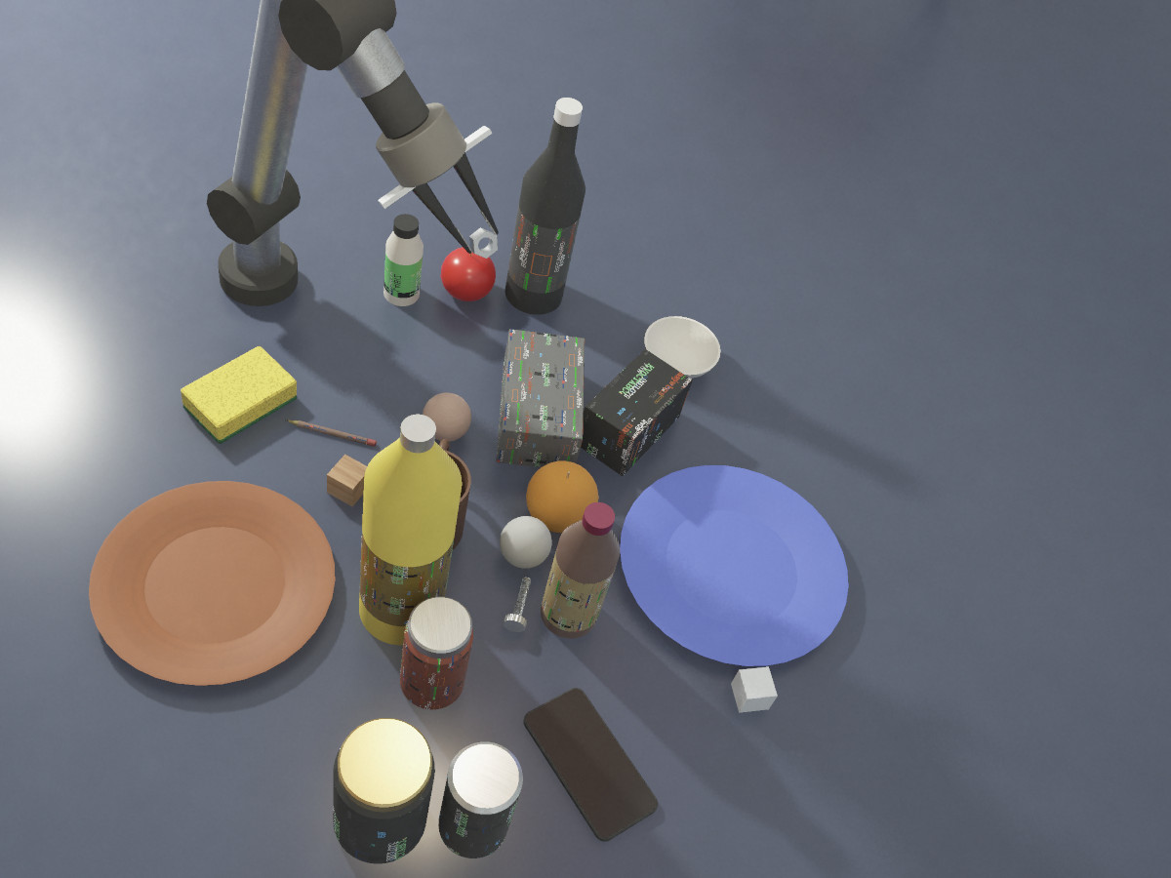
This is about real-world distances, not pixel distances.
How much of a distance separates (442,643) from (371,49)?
1.801ft

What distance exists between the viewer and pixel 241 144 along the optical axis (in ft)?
4.37

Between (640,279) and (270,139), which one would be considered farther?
(640,279)

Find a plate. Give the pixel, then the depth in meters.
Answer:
(212,582), 1.262 meters

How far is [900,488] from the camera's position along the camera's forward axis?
150.0 cm

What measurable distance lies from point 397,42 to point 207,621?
40.41 inches

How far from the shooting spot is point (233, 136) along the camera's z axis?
5.531 feet

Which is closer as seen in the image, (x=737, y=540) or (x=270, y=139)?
(x=270, y=139)

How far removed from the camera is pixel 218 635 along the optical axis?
122.8 centimetres

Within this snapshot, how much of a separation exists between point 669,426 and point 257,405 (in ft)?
1.61

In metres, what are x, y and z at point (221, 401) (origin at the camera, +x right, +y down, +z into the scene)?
(-0.410, -0.042, 1.369)

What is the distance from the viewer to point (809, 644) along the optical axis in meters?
1.32

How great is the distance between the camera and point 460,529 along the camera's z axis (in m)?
1.32

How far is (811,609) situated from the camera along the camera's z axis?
1.36 meters

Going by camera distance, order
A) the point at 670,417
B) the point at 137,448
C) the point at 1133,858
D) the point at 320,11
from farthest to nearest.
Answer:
the point at 670,417 > the point at 137,448 > the point at 1133,858 > the point at 320,11

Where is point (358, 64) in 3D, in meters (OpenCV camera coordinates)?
(-0.207, -0.342, 1.113)

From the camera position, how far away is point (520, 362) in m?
1.44

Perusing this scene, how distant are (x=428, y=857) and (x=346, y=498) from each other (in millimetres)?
404
